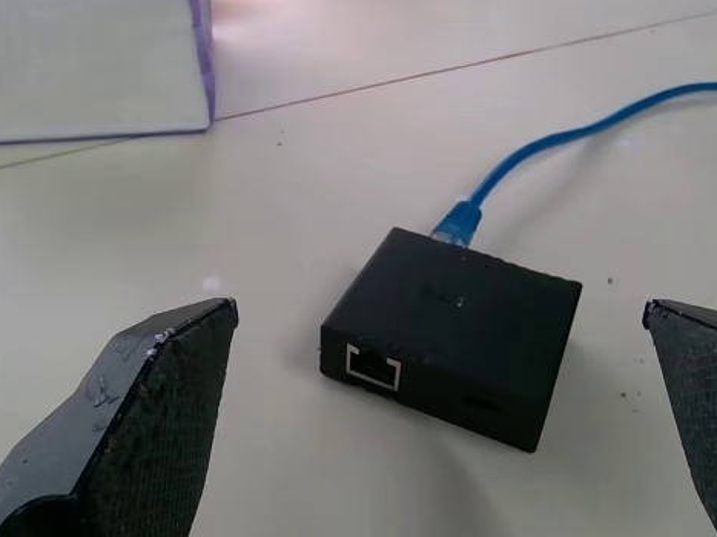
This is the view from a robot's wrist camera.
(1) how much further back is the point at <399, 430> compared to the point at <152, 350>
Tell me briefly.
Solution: It's 6.9 centimetres farther away.
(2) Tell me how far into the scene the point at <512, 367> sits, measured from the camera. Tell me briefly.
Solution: Its depth is about 13.7 centimetres.
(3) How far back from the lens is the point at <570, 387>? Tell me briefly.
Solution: Approximately 15.4 centimetres.
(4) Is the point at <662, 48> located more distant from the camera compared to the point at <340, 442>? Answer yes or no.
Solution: Yes
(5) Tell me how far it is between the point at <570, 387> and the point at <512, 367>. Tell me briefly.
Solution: About 2.8 centimetres, straight-line.
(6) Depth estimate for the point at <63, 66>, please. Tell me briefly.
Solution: Maybe 21.4 centimetres.
